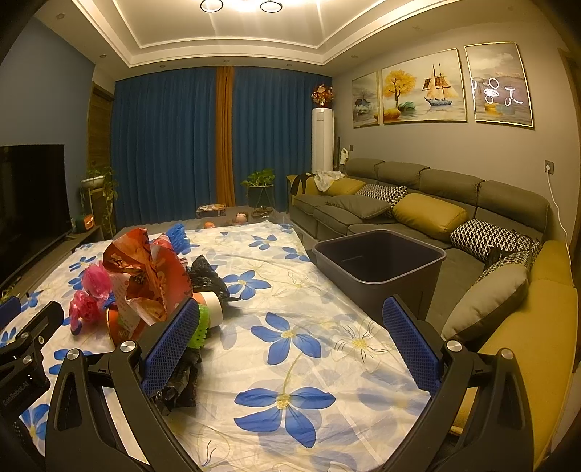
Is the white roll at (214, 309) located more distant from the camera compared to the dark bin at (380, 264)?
No.
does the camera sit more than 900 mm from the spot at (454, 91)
Yes.
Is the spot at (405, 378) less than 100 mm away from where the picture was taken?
No.
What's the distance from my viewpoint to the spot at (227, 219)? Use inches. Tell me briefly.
The range from the camera to the spot at (227, 219) is 64.8 in.
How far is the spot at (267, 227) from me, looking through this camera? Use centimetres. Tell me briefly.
The distance from the camera to the spot at (267, 227) is 75.6 cm.
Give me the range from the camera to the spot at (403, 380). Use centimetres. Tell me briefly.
From the viewpoint of this photo, the spot at (403, 380) is 19.9 cm away.
